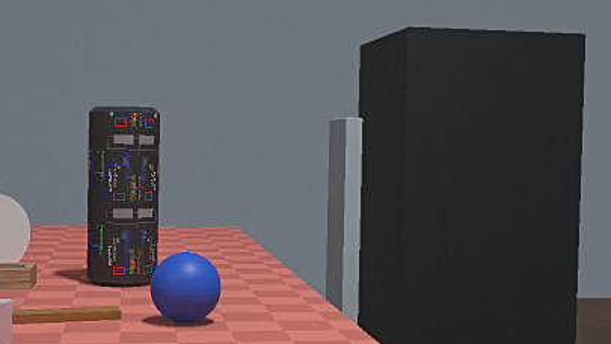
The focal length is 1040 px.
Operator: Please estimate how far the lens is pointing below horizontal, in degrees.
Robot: 2
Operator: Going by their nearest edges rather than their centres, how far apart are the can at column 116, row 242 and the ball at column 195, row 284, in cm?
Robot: 13
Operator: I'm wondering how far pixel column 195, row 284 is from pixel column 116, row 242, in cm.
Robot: 17
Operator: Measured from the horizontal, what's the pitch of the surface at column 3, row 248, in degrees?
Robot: 90
